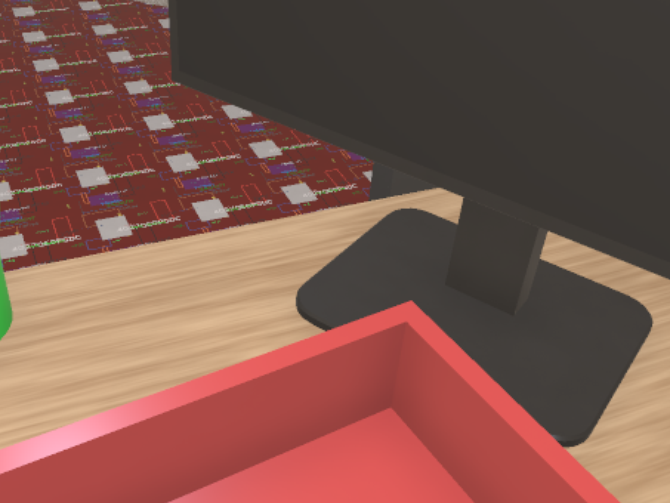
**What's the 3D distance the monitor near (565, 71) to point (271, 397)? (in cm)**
24.5

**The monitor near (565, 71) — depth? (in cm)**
46.3

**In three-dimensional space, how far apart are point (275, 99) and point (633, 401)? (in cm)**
32.4

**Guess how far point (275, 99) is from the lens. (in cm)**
59.6

